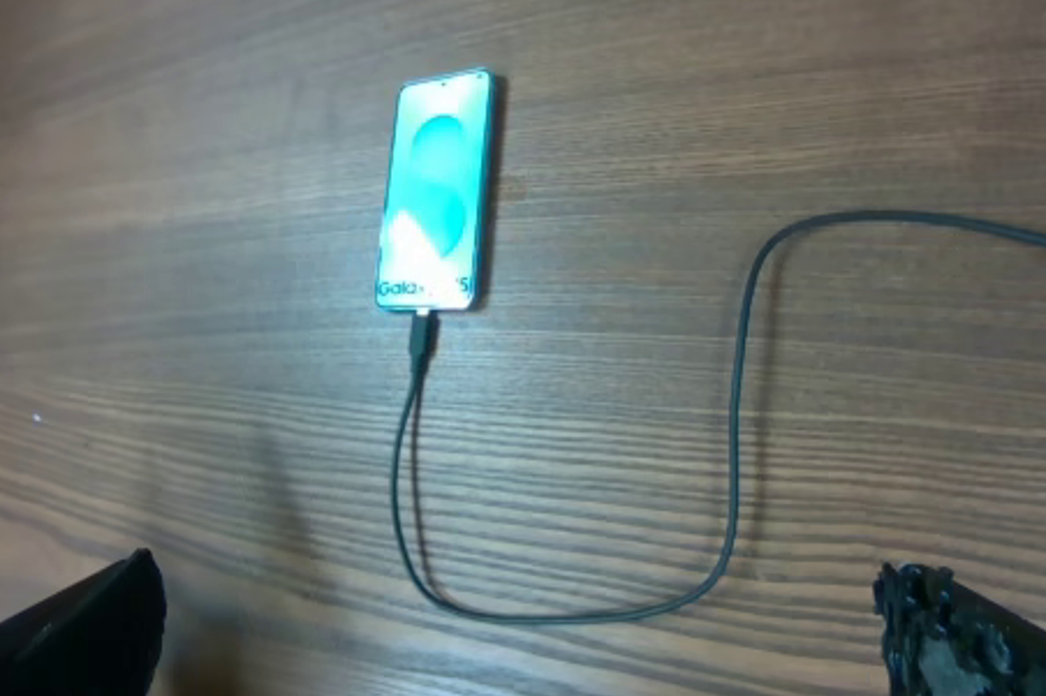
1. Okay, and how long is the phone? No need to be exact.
about 145 mm
